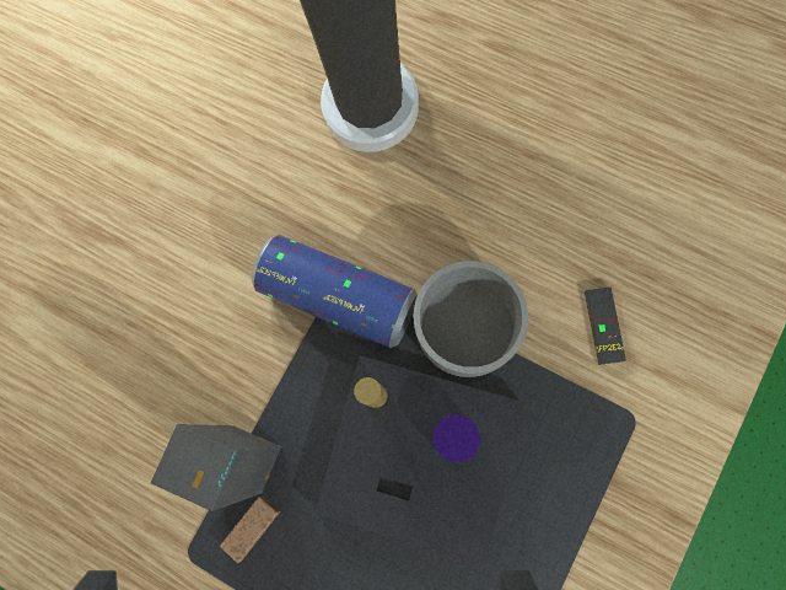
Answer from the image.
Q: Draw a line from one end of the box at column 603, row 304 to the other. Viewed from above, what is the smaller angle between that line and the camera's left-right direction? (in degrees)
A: 83 deg
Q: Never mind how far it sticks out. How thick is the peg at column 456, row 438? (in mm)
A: 35 millimeters
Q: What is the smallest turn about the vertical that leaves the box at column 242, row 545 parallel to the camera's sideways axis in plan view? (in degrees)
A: 52 deg
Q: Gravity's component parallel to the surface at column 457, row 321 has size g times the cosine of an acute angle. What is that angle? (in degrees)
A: 90 deg
